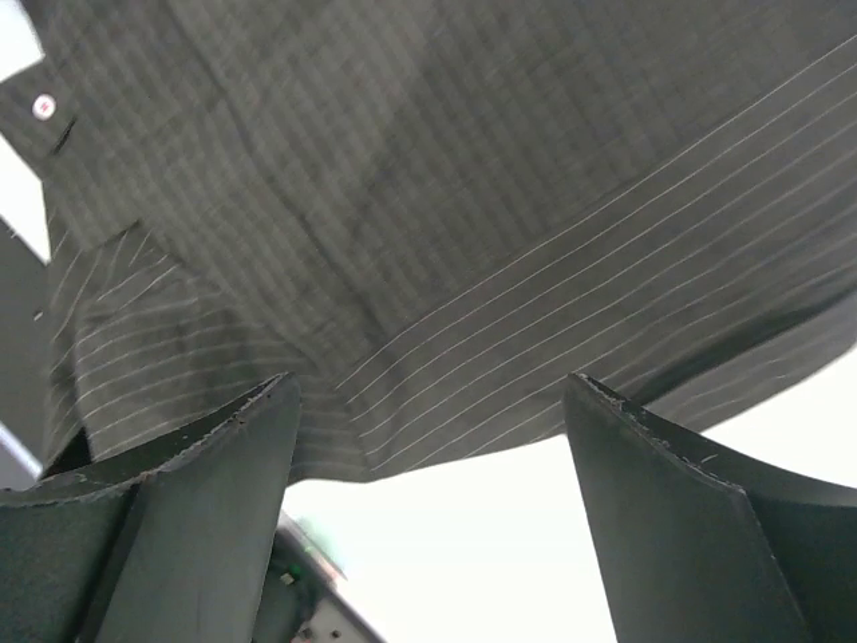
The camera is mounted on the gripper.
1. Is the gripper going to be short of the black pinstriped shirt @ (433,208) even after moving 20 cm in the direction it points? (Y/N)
N
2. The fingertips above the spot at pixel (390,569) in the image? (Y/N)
Y
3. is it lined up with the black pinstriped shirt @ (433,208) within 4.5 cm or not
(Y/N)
N
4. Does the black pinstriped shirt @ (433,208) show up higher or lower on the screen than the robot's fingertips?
higher
